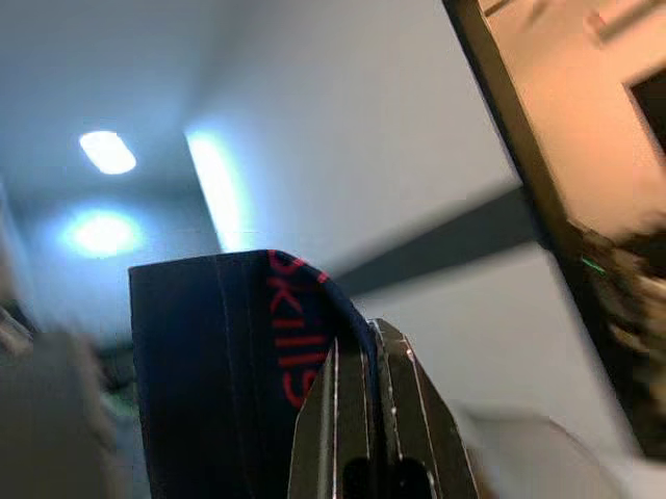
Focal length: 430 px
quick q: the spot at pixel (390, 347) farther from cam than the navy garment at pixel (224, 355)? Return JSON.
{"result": false}
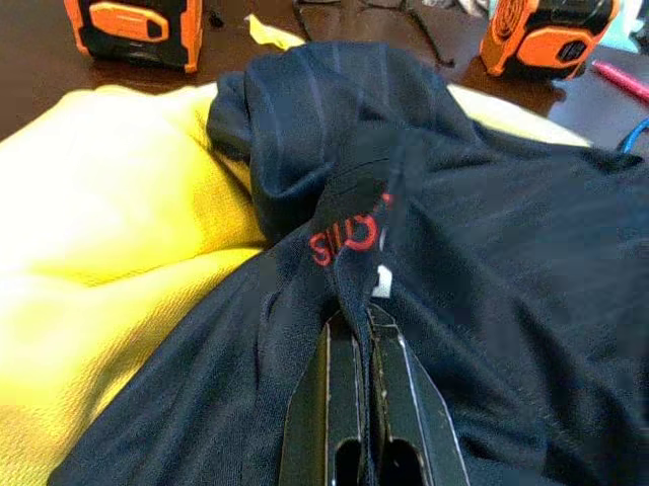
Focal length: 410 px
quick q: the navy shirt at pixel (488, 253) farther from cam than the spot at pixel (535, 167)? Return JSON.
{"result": false}
